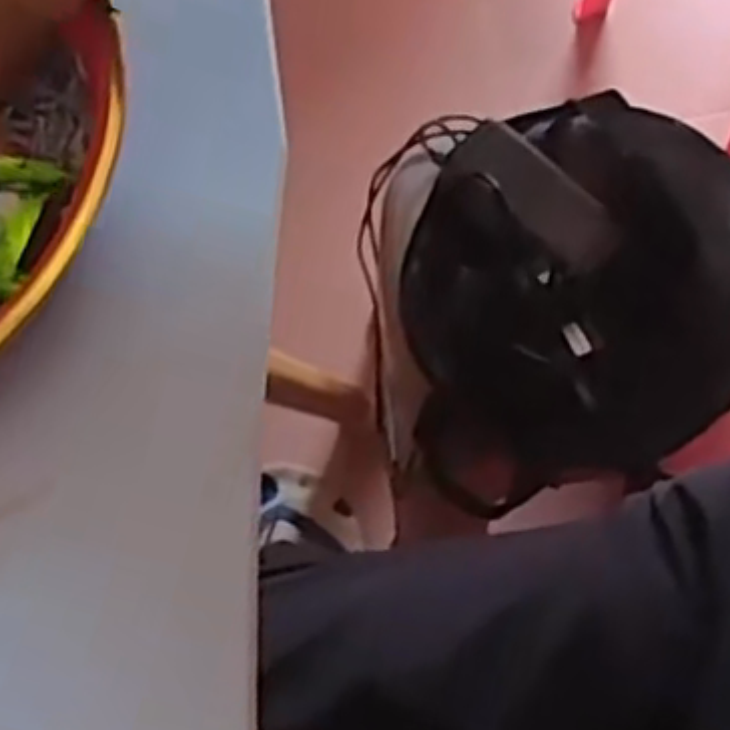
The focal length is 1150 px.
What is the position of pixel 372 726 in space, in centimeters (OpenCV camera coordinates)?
(0.3, 13.7, 44.5)

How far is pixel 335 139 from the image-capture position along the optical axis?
1.746 meters

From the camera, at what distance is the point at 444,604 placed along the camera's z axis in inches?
18.50

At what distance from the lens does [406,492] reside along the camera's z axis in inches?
34.45

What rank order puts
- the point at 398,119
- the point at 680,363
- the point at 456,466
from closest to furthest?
the point at 680,363
the point at 456,466
the point at 398,119

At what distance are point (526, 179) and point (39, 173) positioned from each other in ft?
1.546

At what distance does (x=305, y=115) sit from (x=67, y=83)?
4.497 feet

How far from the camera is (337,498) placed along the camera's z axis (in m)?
1.073

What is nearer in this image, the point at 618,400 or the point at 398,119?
the point at 618,400

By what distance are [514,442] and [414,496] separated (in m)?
0.132

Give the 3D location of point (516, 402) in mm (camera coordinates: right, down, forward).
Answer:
(98, 24, 737)

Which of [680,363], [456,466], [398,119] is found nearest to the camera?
[680,363]

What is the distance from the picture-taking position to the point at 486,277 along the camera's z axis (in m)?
0.727

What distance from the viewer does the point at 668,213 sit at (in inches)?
29.38

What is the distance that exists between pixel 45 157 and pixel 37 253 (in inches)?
1.50

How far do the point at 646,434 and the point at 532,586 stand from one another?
0.304m

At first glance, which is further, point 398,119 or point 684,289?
point 398,119

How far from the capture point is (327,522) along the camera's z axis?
1.071 m

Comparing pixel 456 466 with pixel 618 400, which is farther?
pixel 456 466

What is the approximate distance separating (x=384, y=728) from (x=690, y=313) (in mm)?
386

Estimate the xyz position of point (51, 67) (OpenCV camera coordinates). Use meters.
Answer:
(-0.099, -0.095, 0.368)

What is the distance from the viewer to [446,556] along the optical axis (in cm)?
50.6

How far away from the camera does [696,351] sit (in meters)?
0.715
